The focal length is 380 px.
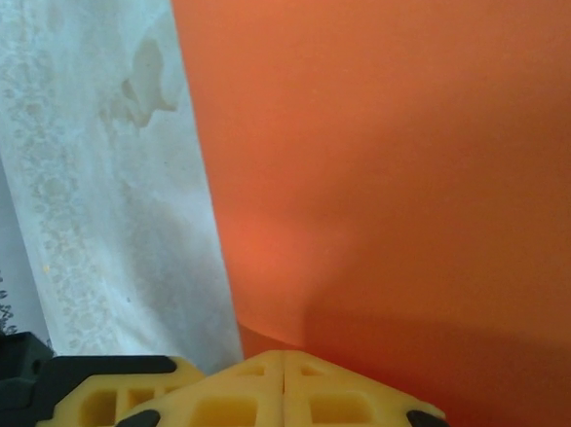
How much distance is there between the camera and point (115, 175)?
0.611 feet

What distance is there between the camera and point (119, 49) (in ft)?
0.495

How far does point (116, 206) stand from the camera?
195mm

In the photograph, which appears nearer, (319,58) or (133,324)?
(319,58)

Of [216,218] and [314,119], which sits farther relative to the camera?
[216,218]

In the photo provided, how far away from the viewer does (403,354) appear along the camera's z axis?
0.080 meters

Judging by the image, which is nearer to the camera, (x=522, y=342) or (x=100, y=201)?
(x=522, y=342)

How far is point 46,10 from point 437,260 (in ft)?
0.806

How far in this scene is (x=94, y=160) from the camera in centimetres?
20.6

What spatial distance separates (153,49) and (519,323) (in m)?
0.131

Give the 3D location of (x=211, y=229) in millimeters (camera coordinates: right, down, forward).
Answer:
(-24, 5, 127)

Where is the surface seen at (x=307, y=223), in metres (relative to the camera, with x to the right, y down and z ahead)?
(0.005, 0.002, 0.093)

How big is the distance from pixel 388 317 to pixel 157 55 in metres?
0.111

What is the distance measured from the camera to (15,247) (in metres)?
0.566

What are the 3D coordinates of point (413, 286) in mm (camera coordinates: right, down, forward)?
(25, 14, 74)

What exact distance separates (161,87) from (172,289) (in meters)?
0.082

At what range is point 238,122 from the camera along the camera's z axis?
0.105m

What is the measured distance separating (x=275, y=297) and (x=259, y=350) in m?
0.024

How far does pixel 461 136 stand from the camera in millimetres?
62

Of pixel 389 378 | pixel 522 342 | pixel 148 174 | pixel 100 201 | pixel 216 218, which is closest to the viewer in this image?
pixel 522 342

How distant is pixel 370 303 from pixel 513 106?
47mm

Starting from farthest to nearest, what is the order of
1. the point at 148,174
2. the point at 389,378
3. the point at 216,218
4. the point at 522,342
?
the point at 148,174 > the point at 216,218 > the point at 389,378 > the point at 522,342

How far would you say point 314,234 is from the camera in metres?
0.092
